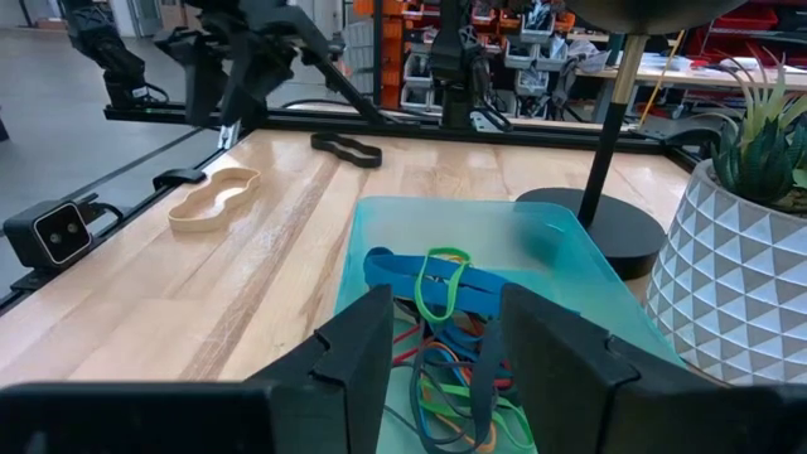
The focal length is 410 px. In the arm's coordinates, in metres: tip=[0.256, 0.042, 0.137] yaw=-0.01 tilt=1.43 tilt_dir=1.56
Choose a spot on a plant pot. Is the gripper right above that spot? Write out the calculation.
Plant pot: pixel (726, 290)
Going straight down, the gripper lands: below the image
Error right in the image: about 0.195 m
Error up in the image: about 0.123 m
Image right, in the arm's axes = (cos(yaw), sin(yaw)) = (cos(-0.01), sin(-0.01)) = (1.000, -0.010)
Image up, in the arm's axes = (-sin(yaw), cos(yaw)) = (0.010, 1.000)
Move = error right * image right + error up * image up = 0.195 * (1.000, -0.010) + 0.123 * (0.010, 1.000) = (0.196, 0.121) m
New position = tip + move = (0.256, 0.042) + (0.196, 0.121) = (0.452, 0.163) m
Length of the move = sqrt(0.196^2 + 0.121^2) = 0.230 m
Lined up (within 0.02 m)? 0.230 >= 0.02, so no
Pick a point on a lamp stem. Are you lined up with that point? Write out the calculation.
Lamp stem: pixel (634, 46)
Going straight down, the gripper lands: below the image
Error right in the image: about 0.178 m
Error up in the image: about 0.290 m
Image right, in the arm's axes = (cos(yaw), sin(yaw)) = (cos(-0.01), sin(-0.01)) = (1.000, -0.010)
Image up, in the arm's axes = (-sin(yaw), cos(yaw)) = (0.010, 1.000)
Move = error right * image right + error up * image up = 0.178 * (1.000, -0.010) + 0.290 * (0.010, 1.000) = (0.181, 0.288) m
New position = tip + move = (0.256, 0.042) + (0.181, 0.288) = (0.437, 0.330) m
Length of the move = sqrt(0.181^2 + 0.288^2) = 0.340 m
Lined up (within 0.02 m)? 0.340 >= 0.02, so no
